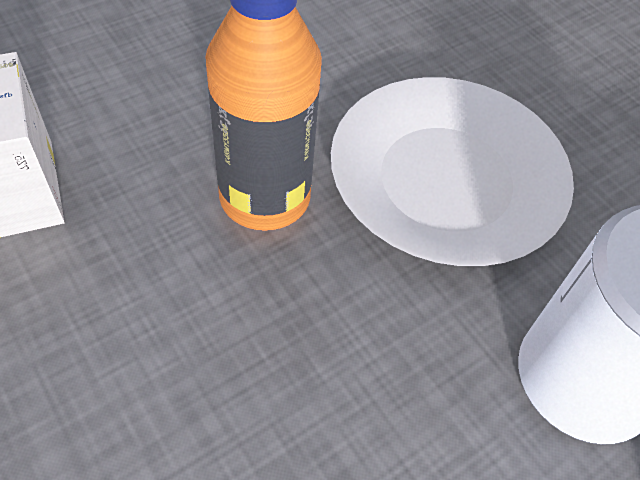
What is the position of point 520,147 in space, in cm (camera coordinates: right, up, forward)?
(12.9, 6.0, 44.4)

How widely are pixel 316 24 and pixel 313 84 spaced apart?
0.203 m

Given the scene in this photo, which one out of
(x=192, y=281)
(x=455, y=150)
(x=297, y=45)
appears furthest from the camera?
(x=455, y=150)

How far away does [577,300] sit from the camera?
294 mm

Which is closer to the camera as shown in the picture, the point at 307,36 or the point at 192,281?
the point at 307,36

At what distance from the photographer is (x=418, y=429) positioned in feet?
1.139

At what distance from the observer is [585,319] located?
28.9 cm

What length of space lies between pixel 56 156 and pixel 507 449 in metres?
0.314

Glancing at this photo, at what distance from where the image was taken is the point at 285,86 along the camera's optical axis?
319 mm

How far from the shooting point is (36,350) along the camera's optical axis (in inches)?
14.09

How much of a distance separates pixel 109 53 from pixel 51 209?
0.487ft

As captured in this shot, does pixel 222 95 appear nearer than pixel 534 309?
Yes

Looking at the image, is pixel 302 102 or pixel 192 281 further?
pixel 192 281

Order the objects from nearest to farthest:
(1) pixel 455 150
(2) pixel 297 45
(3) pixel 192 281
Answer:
(2) pixel 297 45, (3) pixel 192 281, (1) pixel 455 150

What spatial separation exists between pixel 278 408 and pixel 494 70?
296 millimetres

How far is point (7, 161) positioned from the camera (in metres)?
0.349

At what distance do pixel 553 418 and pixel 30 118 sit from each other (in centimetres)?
31.2

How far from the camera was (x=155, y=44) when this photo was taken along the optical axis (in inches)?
19.35

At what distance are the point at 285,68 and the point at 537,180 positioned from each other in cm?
19.4

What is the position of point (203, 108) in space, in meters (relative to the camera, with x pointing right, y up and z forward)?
(-0.078, 0.088, 0.460)

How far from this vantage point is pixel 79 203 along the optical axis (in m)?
0.411

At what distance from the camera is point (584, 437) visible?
0.341m

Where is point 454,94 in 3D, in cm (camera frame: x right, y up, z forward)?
(9.0, 9.7, 46.1)
